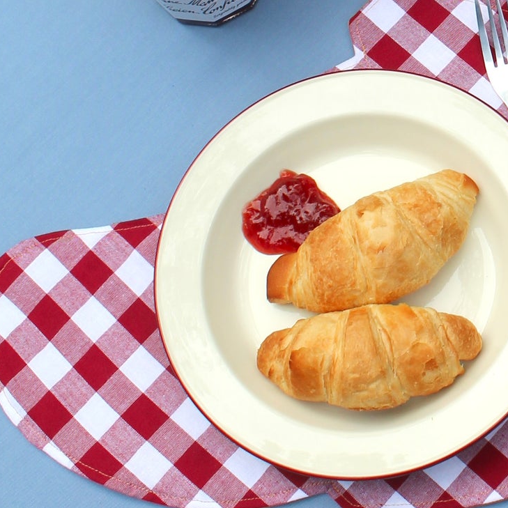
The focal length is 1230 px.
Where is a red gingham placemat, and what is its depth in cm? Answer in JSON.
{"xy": [428, 29], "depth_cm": 77.1}
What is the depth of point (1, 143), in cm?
77.8
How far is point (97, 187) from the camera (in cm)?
76.7
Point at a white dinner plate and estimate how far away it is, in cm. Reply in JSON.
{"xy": [352, 167], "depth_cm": 75.1}
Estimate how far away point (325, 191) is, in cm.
74.5
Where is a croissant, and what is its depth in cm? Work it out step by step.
Pixel: (368, 355)
Endpoints: (257, 365), (479, 345)
Size in pixels = √((479 - 257)² + (365 - 345)²) = 223 px
Physical size ≈ 12.2 cm
Depth = focal length · physical size / size in pixels = 1230 · 12.2 / 223 = 67.3 cm
